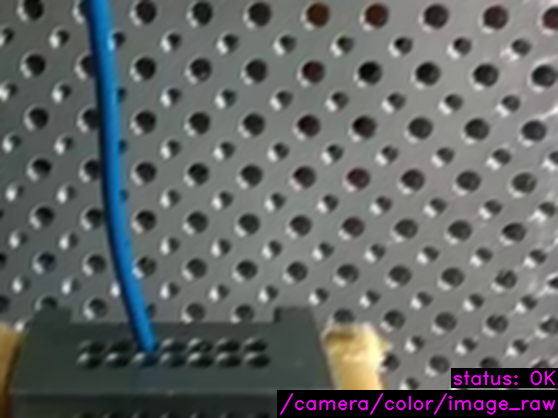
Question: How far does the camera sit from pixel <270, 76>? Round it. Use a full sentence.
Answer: Pixel <270, 76> lies at roughly 13 inches from the camera.

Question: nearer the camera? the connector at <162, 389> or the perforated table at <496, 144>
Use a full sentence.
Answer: Checking the connector at <162, 389> against the perforated table at <496, 144>, the one with less depth is the connector.

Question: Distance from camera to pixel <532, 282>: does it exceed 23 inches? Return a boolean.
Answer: False

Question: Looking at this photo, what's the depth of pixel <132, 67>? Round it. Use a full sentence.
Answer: The distance between the lens and pixel <132, 67> is 13 inches.

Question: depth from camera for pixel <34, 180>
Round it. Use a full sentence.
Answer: The distance between the lens and pixel <34, 180> is 13 inches.

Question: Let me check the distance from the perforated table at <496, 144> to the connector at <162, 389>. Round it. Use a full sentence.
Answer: The perforated table at <496, 144> and the connector at <162, 389> sit about 10 inches from each other.

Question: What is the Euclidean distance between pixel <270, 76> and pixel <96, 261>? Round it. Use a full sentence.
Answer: The real-world distance between pixel <270, 76> and pixel <96, 261> is approximately 4 inches.

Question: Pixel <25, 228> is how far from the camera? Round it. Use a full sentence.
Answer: From the lens, pixel <25, 228> is about 13 inches away.

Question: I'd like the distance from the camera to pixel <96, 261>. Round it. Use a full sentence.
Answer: Pixel <96, 261> lies at roughly 14 inches from the camera.

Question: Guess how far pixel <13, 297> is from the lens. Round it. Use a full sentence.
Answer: Judging by eye, pixel <13, 297> is 14 inches from the camera.

